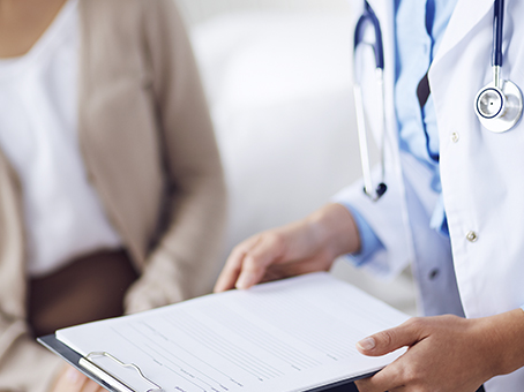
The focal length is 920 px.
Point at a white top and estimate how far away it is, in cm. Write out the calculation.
Location: (40, 138)
Opposite edges: (22, 55), (70, 258)
Size in the image = sqrt((70 - 22)**2 + (258 - 55)**2) = 209 px
Physical size ~ 30.7 cm
Depth = focal length * physical size / size in the image = 920 * 30.7 / 209 = 135.1 cm
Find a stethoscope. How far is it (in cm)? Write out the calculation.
Location: (487, 99)
Opposite edges: (358, 127), (501, 51)
Size in the image = sqrt((501 - 358)**2 + (127 - 51)**2) = 162 px
Physical size ~ 17.2 cm
Depth = focal length * physical size / size in the image = 920 * 17.2 / 162 = 97.7 cm
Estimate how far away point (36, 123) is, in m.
1.341
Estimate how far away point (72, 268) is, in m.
1.403
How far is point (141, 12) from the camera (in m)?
1.400
